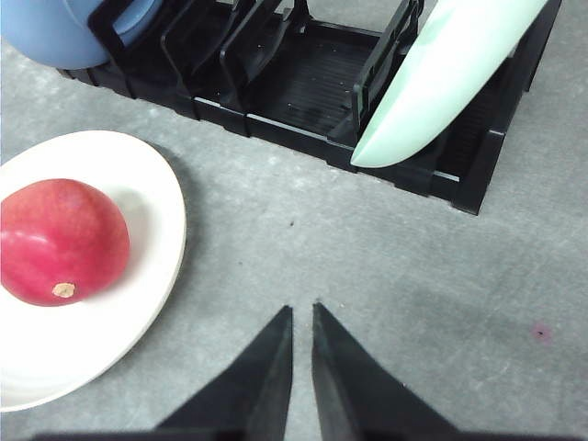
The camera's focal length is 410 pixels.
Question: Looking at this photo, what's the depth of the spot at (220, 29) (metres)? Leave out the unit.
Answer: 0.364

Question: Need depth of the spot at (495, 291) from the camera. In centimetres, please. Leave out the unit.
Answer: 23.7

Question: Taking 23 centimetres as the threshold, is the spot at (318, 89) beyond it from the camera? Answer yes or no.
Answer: yes

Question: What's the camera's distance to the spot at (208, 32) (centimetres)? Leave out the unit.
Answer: 36.4

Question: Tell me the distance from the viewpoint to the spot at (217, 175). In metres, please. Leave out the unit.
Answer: 0.315

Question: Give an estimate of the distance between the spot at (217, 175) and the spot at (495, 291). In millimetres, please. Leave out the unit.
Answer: 205

